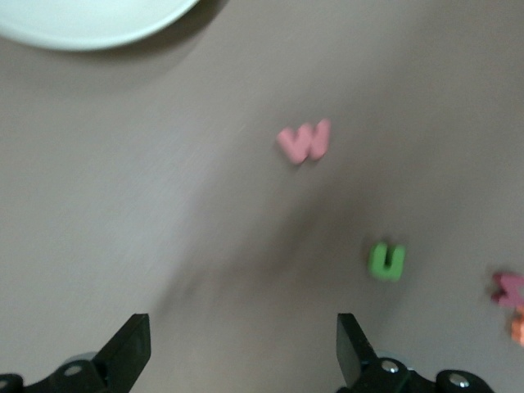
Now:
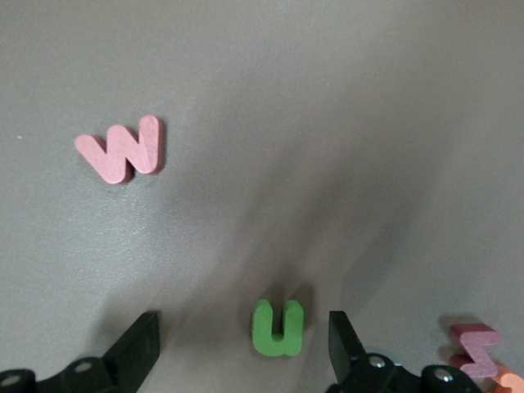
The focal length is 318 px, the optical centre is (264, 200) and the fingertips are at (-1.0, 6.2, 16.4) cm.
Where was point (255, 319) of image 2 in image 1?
[374, 254]
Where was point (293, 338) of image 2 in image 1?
[396, 269]
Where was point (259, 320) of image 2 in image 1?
[377, 255]
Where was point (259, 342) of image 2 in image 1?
[374, 271]
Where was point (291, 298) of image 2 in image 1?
[395, 244]
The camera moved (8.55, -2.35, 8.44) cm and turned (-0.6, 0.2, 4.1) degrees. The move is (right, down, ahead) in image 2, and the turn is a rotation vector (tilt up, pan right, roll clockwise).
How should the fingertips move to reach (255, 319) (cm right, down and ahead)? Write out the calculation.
Match in image 1: (374, 254)
Lens distortion: small
Corrected for the turn = (374, 254) rotated by (0.6, -0.2, -4.1) degrees = (376, 243)
Disparity in x = 376 − 255 = 121 px
Pixels from centre = 376 − 264 = 112 px
Depth = (focal length × move right − pixels from centre × move ahead) ÷ disparity = (318 × 8.55 − 112 × 8.44) ÷ 121 = (2718.9 − 945.28) ÷ 121 = 1773.62 ÷ 121 = 14.7 cm
Right of the camera = (x − centre x) × depth ÷ focal length = (255 − 264) × 14.7 ÷ 318 = -0.4 cm
Down from the camera = (y − centre y) × depth ÷ focal length = (319 − 200) × 14.7 ÷ 318 = 5.5 cm
From the fingertips = (right, down, depth) − fingertips = (-0.4, 5.5, 14.7) − (-1.0, 6.2, 16.4) = (0.6, -0.7, -1.7) cm
Would closing now pinch that exact spot? yes
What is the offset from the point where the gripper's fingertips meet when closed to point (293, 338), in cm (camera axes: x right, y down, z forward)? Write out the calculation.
Match in image 1: (396, 269)
Lens distortion: small
Corrected for the turn = (396, 269) rotated by (0.6, -0.2, -4.1) degrees = (399, 256)
Disparity in x = 399 − 293 = 106 px
Pixels from centre = 399 − 264 = 135 px
Depth = (focal length × move right − pixels from centre × move ahead) ÷ disparity = (318 × 8.55 − 135 × 8.44) ÷ 106 = (2718.9 − 1139.4) ÷ 106 = 1579.5 ÷ 106 = 14.9 cm
Right of the camera = (x − centre x) × depth ÷ focal length = (293 − 264) × 14.9 ÷ 318 = 1.4 cm
Down from the camera = (y − centre y) × depth ÷ focal length = (338 − 200) × 14.9 ÷ 318 = 6.5 cm
From the fingertips = (right, down, depth) − fingertips = (1.4, 6.5, 14.9) − (-1.0, 6.2, 16.4) = (2.4, 0.3, -1.5) cm
Would closing now pinch that exact spot? maybe
